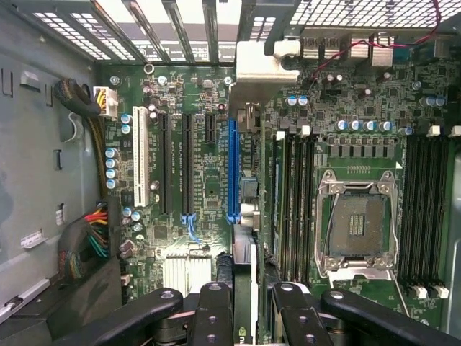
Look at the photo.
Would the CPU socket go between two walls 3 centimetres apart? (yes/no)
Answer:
No
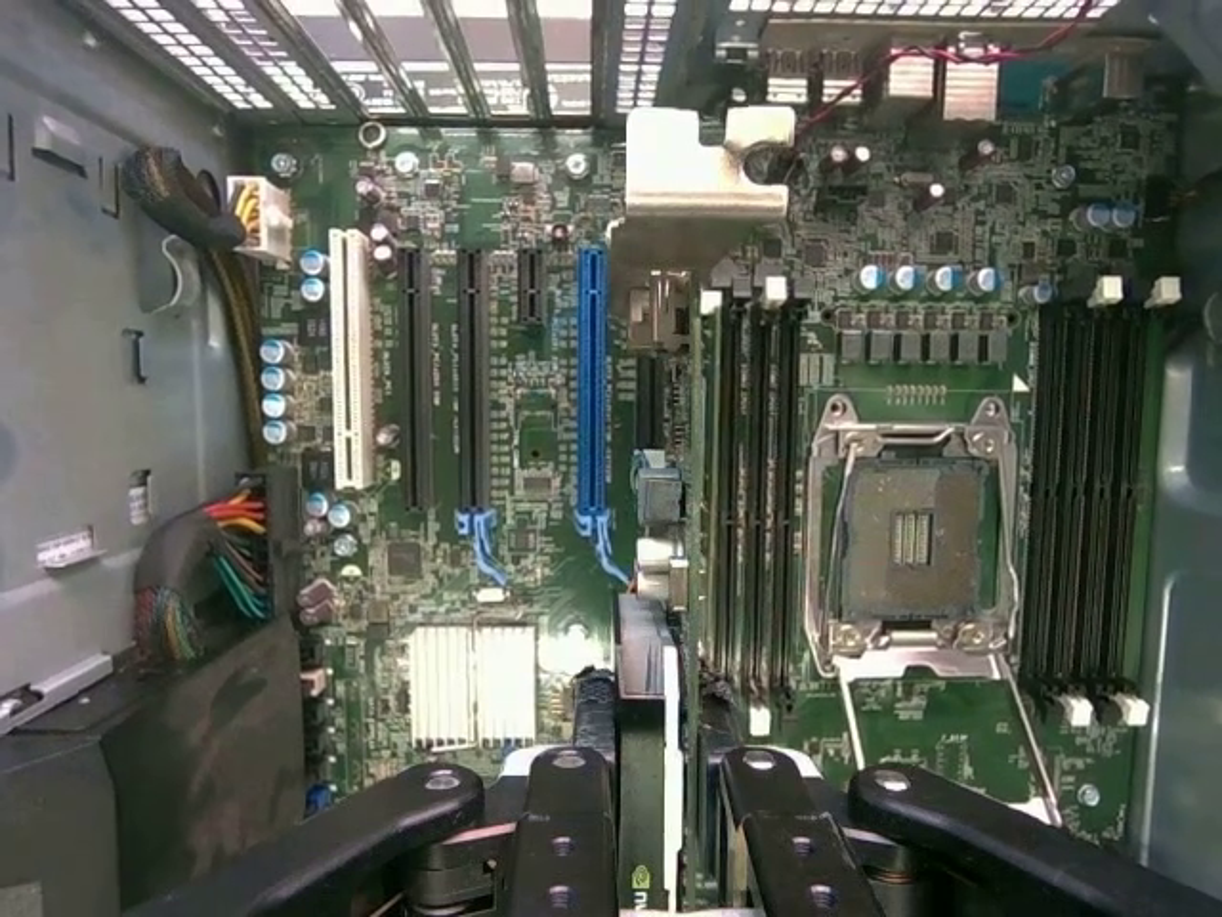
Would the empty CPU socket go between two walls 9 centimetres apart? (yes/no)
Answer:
Yes
